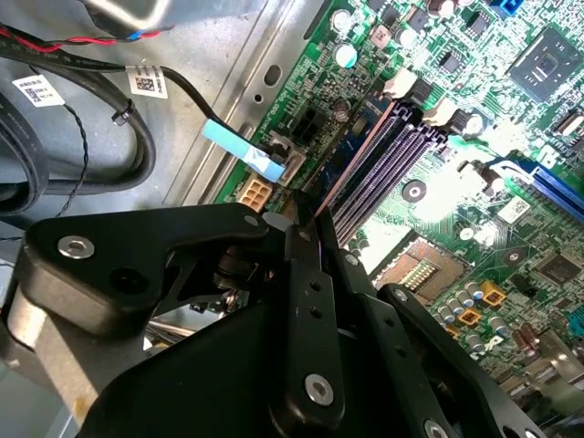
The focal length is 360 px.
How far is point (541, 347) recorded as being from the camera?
23.3cm

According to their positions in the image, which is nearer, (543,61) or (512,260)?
(543,61)

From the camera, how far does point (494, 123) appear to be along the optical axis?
16.0 centimetres

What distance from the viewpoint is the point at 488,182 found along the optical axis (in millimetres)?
169

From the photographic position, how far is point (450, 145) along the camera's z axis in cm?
16.5

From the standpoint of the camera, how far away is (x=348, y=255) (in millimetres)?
124

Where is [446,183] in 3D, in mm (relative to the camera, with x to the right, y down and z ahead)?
(76, -17, 175)

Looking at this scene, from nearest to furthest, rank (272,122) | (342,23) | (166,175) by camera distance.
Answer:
(342,23) → (272,122) → (166,175)

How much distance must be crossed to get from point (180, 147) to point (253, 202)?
47 millimetres

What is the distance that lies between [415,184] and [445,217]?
0.027m

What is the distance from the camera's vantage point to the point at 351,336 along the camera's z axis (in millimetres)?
90

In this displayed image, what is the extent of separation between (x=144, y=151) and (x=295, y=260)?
0.360 feet

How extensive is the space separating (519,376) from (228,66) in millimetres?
273

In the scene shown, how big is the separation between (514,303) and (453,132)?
0.134m

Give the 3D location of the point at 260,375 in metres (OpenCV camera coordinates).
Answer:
(-0.006, 0.030, 0.068)

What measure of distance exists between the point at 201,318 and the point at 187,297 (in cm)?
14.2

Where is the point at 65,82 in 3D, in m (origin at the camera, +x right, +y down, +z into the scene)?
(-0.099, -0.059, 0.156)

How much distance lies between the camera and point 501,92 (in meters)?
0.153

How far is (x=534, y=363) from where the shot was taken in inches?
9.50

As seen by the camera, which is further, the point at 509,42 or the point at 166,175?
the point at 166,175

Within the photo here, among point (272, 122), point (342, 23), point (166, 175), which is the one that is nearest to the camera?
point (342, 23)

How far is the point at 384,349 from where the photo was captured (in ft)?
0.260

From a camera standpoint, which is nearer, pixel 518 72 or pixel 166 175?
pixel 518 72
